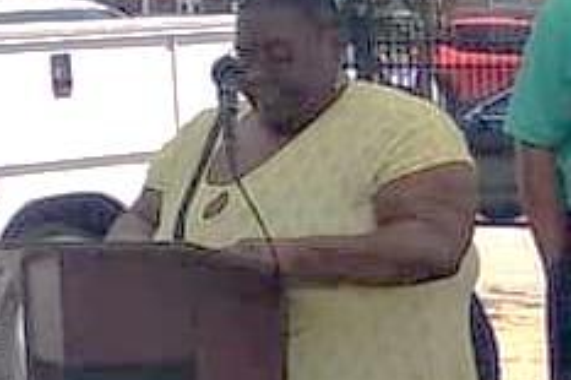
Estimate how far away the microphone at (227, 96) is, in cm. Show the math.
Edge pixels: (225, 54), (225, 138)
Actual size across the view ≈ 15.0 cm
Size in pixels = 138 - 54 = 84 px
Focal length ≈ 3310 px
Depth = focal length * actual size / size in pixels = 3310 * 15.0 / 84 = 591.1 cm
